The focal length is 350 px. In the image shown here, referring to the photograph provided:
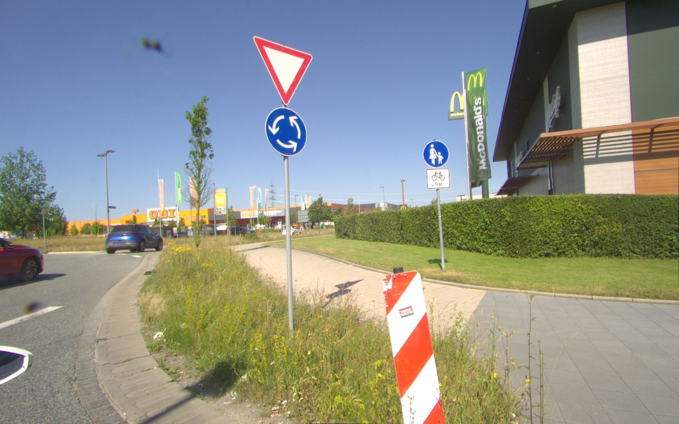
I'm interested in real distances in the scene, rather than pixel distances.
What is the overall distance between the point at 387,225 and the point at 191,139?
960 cm

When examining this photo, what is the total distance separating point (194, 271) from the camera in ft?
29.9

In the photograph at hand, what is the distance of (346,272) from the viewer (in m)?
8.81

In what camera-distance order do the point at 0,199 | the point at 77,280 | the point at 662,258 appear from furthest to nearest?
the point at 0,199, the point at 77,280, the point at 662,258

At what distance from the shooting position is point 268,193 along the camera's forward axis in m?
76.5

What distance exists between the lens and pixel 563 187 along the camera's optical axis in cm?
1734

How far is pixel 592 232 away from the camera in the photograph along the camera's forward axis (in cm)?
891

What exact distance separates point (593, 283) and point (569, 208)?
3.44m

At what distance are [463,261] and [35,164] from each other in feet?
165

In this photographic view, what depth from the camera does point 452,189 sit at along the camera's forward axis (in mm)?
7891

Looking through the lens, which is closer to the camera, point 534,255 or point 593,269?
point 593,269

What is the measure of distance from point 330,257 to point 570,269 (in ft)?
22.4

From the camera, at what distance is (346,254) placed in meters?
12.4

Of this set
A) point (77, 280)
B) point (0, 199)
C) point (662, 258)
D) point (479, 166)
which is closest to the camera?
point (662, 258)

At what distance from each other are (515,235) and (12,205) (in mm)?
52422

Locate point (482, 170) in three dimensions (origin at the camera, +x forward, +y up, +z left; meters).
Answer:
(22.07, 2.95, -9.04)

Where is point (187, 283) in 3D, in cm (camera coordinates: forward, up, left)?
(771, -139, 339)

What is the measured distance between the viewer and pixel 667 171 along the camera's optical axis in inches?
501

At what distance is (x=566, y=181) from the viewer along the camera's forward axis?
1668cm

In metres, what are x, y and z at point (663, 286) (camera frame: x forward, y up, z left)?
(5.73, -1.09, -5.35)

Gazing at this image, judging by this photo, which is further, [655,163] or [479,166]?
[479,166]

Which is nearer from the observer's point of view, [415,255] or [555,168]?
[415,255]

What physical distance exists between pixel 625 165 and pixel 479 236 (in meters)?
7.23
